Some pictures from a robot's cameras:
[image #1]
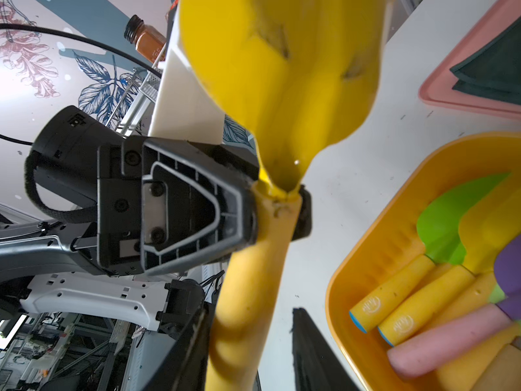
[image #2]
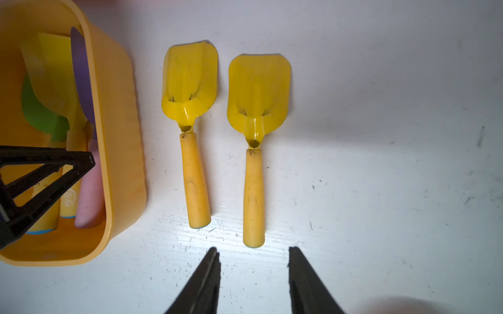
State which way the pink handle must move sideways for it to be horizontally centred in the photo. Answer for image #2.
Right.
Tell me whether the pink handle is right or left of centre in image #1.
Right.
